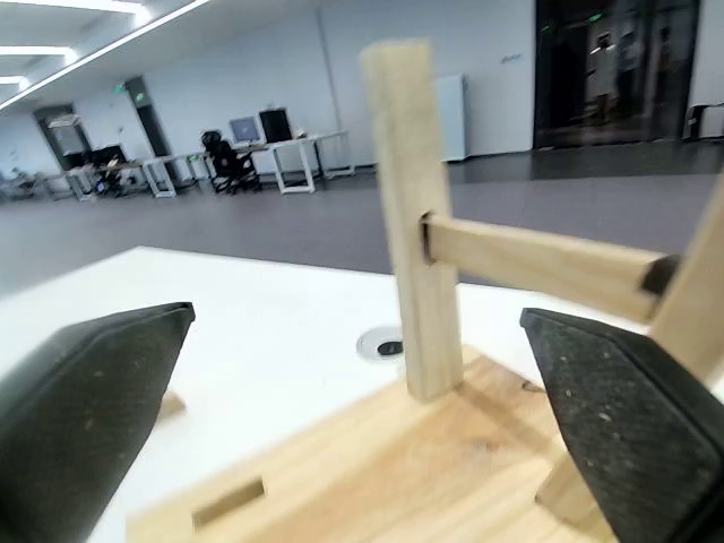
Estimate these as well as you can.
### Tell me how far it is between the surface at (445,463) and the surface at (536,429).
5.9 cm

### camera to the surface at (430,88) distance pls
17.2 cm

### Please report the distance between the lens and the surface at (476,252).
16.4 cm

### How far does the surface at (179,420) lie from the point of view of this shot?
26.3 cm

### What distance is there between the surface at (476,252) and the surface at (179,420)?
24.8 cm

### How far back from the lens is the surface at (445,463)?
18.8 cm

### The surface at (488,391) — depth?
23.1 cm

